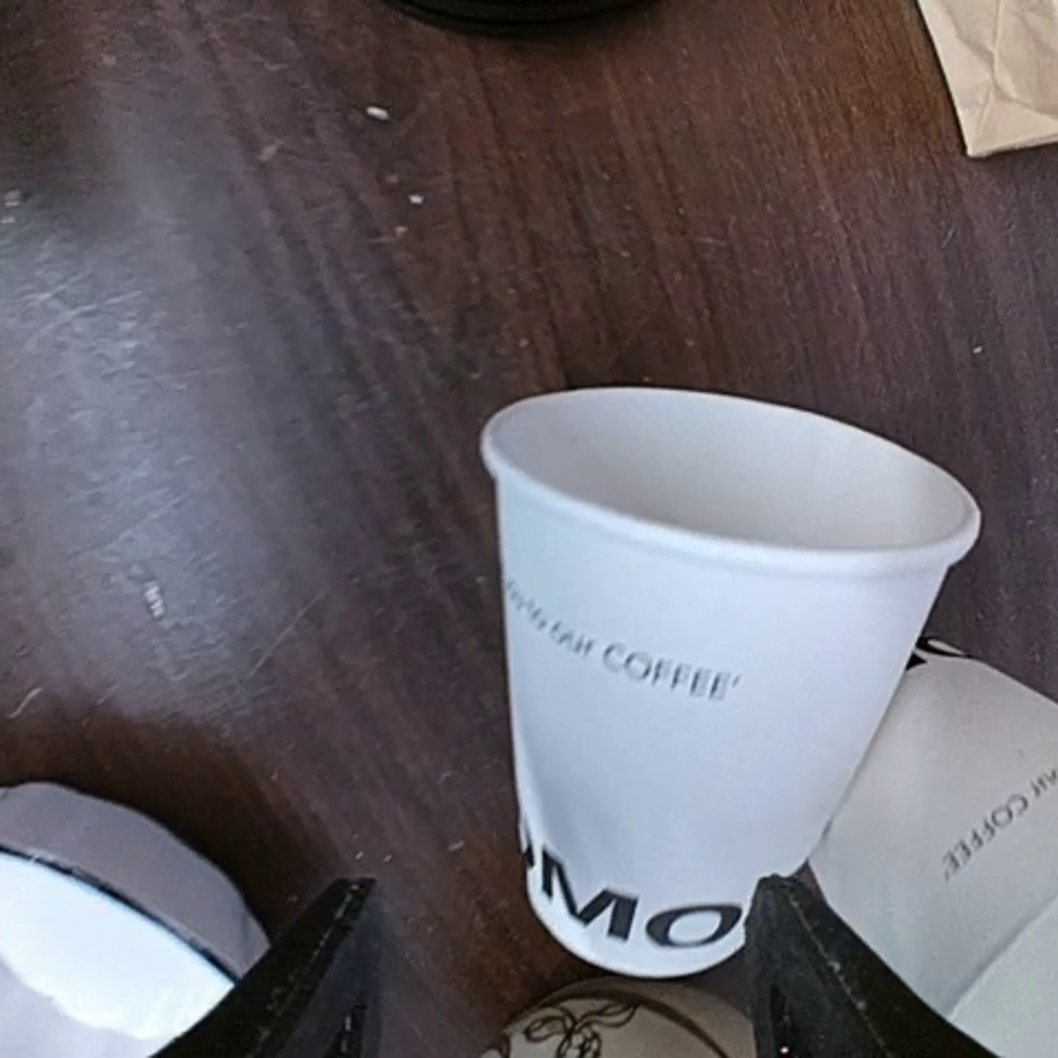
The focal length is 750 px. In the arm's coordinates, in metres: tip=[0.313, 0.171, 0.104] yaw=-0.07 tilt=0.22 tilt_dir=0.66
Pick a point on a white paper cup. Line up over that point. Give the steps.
White paper cup: at (726, 563)
Going straight down, the gripper lands at: (527, 770)
Error right in the picture ≈ 0.023 m
Error up in the picture ≈ 0.047 m
Picture right, in the arm's axes = (cos(yaw), sin(yaw)) = (cos(-0.07), sin(-0.07)) = (0.998, -0.070)
Picture up, in the arm's axes = (-sin(yaw), cos(yaw)) = (0.070, 0.998)
Move = error right × picture right + error up × picture up = 0.023 × (0.998, -0.070) + 0.047 × (0.070, 0.998) = (0.026, 0.045) m
Goal = tip + move = (0.313, 0.171) + (0.026, 0.045) = (0.339, 0.216) m
Length of the move = √(0.026² + 0.045²) = 0.052 m
Already lined up (within 0.02 m)? 0.052 ≥ 0.02, so no
